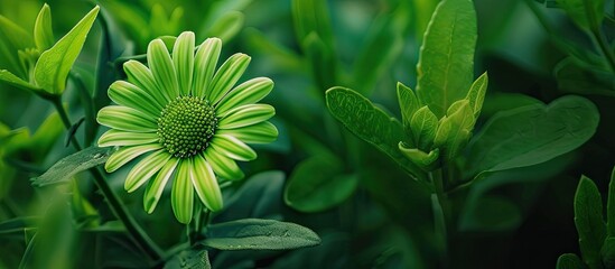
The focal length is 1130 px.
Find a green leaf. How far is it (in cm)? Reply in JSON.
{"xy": [532, 135], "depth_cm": 41.1}
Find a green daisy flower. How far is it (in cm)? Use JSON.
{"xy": [185, 123], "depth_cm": 37.0}
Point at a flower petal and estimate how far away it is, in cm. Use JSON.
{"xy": [183, 193], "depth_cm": 35.8}
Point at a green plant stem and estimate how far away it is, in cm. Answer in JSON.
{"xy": [114, 198], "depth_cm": 39.6}
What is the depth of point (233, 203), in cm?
44.1
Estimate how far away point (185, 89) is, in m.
0.374
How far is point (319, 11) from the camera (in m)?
0.486
